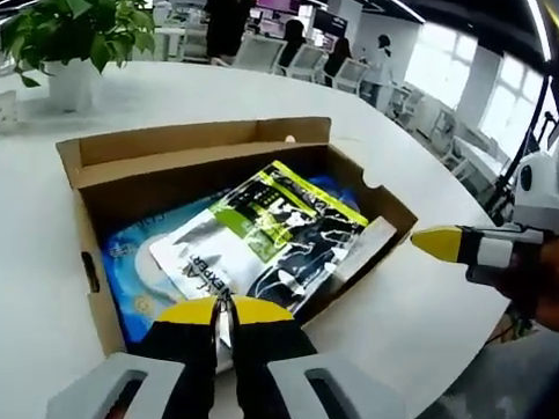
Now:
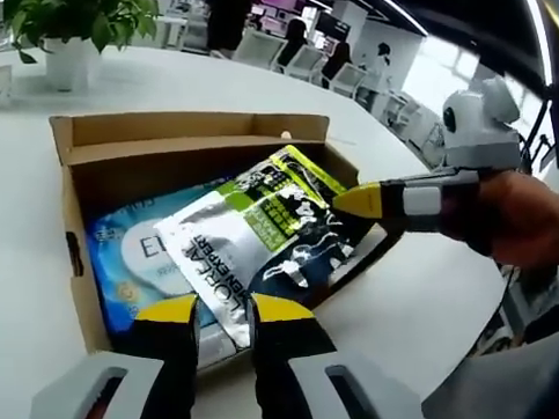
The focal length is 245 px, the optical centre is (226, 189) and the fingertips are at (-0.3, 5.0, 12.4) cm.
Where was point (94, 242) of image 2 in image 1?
[109, 258]
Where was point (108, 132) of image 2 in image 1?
[115, 150]
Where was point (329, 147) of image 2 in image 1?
[332, 148]
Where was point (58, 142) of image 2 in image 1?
[67, 166]
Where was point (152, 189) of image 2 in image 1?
[161, 204]
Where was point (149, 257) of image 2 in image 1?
[162, 270]
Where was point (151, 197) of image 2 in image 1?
[160, 212]
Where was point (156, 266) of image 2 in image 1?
[169, 278]
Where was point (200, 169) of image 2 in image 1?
[207, 181]
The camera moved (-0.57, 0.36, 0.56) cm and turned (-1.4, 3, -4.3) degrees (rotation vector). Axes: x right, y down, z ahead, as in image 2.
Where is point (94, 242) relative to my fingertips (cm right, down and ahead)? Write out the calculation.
Same point in image 1: (109, 258)
Lens distortion: too large to triangulate
Estimated depth ≈ 17.6 cm
Right of the camera ≈ -10.8 cm
Down from the camera ≈ 4.4 cm
Offset = (right, down, depth) - fingertips = (-10.8, 4.4, 17.6) - (-0.3, 5.0, 12.4) = (-10.5, -0.6, 5.2) cm
Between the fingers? no
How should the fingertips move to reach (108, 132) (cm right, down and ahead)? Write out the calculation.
Same point in image 1: (115, 150)
Lens distortion: too large to triangulate
Estimated depth ≈ 29.1 cm
Right of the camera ≈ -15.6 cm
Down from the camera ≈ -7.5 cm
Offset = (right, down, depth) - fingertips = (-15.6, -7.5, 29.1) - (-0.3, 5.0, 12.4) = (-15.3, -12.5, 16.7) cm
Between the fingers? no
